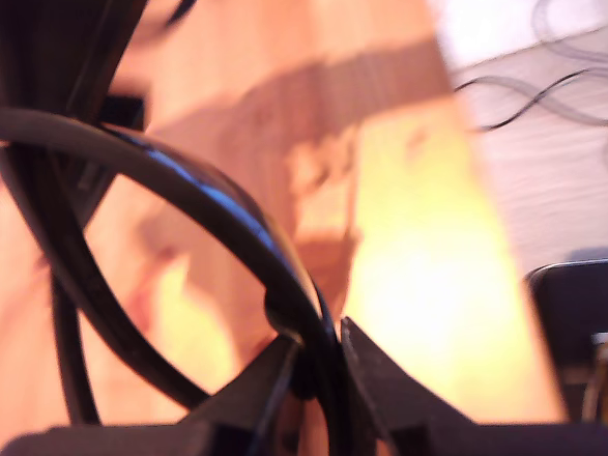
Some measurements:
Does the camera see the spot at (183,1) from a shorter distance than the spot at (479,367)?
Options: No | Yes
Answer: No
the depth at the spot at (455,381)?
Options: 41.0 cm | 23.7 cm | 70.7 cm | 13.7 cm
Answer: 23.7 cm
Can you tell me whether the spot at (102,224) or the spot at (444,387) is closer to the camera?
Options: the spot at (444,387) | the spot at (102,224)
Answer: the spot at (444,387)
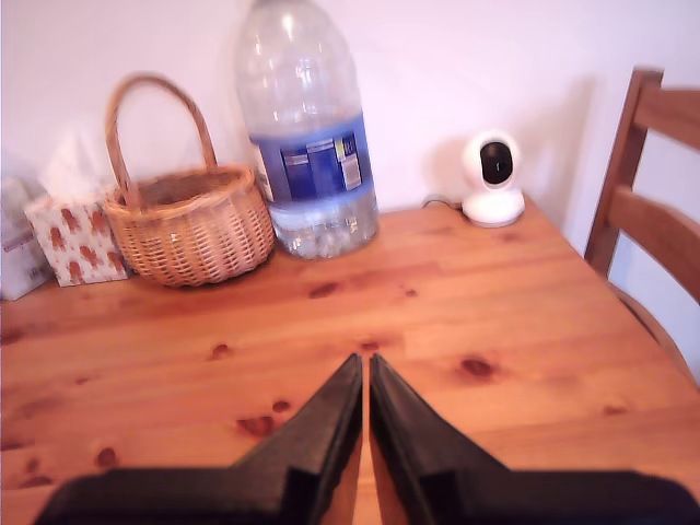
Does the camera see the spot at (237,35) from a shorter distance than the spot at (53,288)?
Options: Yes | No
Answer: Yes
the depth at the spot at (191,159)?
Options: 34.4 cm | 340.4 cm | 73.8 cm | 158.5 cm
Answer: 73.8 cm
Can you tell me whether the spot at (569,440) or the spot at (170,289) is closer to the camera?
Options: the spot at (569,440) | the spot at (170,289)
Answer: the spot at (569,440)
